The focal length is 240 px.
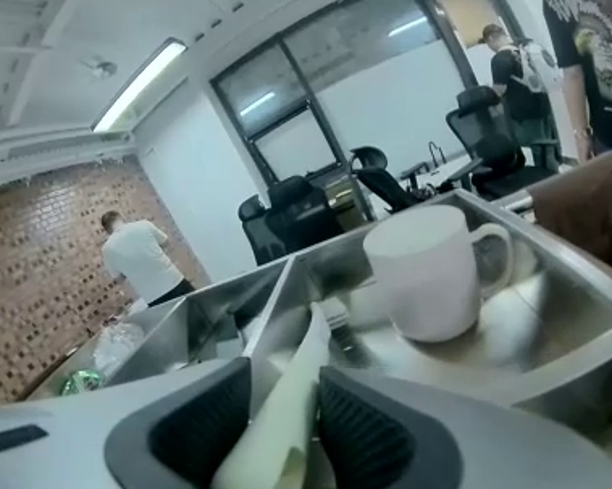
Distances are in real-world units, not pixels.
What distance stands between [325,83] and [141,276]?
2.53 m

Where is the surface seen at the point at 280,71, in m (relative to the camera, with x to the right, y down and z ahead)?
(-0.253, -1.887, 2.296)

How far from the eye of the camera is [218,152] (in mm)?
2500

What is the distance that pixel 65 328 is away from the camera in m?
1.41

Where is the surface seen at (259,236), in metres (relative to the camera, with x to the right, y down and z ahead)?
(-0.383, -0.067, 1.947)

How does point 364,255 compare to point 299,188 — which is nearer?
point 364,255

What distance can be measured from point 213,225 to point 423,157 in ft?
8.43

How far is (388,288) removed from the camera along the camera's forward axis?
0.602ft

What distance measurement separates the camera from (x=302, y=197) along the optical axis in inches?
66.02

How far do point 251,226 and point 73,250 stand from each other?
1.74 m

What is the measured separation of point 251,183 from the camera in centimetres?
258.1

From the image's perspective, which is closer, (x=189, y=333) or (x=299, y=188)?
(x=189, y=333)

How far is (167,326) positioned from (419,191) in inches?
56.00

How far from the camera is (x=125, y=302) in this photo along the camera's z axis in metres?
2.00

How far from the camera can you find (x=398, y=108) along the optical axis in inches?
89.10

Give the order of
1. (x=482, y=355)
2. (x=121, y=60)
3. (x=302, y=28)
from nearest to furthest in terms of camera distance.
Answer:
(x=482, y=355) → (x=121, y=60) → (x=302, y=28)

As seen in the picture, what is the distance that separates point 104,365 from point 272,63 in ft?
9.65

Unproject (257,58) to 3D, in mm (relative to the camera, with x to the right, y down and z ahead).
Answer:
(-504, -2071, 2262)

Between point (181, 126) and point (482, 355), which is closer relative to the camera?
point (482, 355)

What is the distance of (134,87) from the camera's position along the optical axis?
4.878ft

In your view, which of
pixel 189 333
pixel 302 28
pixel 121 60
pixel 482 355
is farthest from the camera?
pixel 302 28

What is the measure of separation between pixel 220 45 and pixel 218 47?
23mm

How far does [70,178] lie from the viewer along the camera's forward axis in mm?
1803
